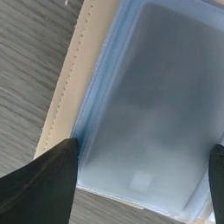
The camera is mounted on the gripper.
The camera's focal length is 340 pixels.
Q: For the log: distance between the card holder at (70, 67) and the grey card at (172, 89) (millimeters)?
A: 43 mm
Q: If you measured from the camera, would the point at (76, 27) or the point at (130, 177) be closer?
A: The point at (76, 27)
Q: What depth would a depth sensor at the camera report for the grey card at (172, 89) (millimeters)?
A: 139 mm
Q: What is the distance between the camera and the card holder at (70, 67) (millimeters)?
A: 144 mm
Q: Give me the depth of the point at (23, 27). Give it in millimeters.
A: 139 mm
